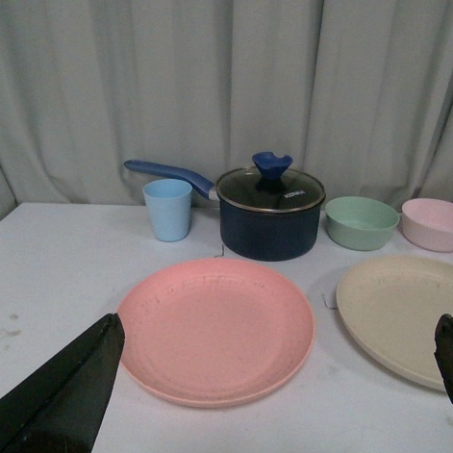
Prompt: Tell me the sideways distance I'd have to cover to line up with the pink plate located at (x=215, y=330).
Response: Left: 0.033 m

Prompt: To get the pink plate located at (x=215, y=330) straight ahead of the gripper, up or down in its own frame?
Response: Down

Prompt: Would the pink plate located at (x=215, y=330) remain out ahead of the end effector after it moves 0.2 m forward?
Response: Yes

